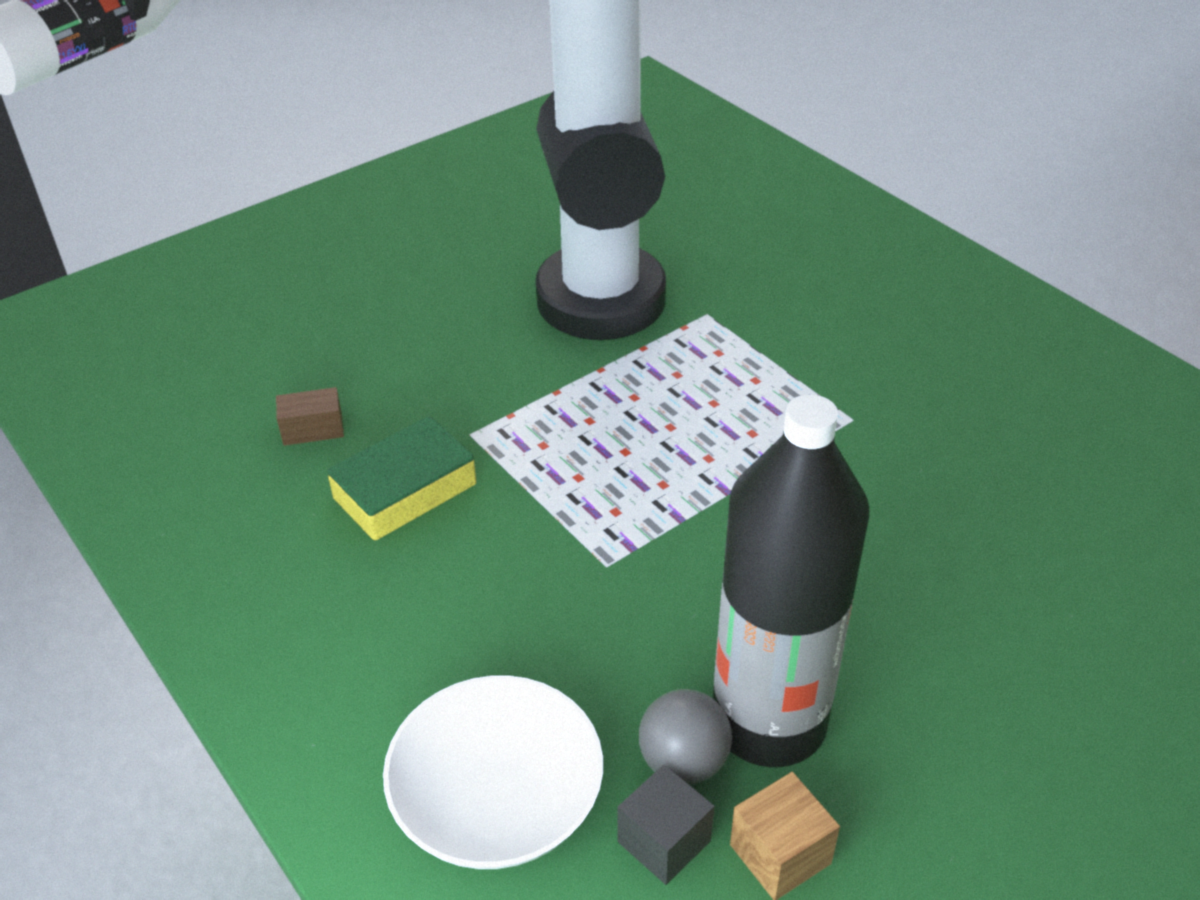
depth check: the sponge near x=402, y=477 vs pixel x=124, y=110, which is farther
pixel x=124, y=110

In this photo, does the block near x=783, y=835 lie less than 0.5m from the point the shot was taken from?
no

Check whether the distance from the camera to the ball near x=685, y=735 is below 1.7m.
yes

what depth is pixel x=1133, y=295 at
2.44m

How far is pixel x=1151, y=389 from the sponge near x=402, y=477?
0.72m

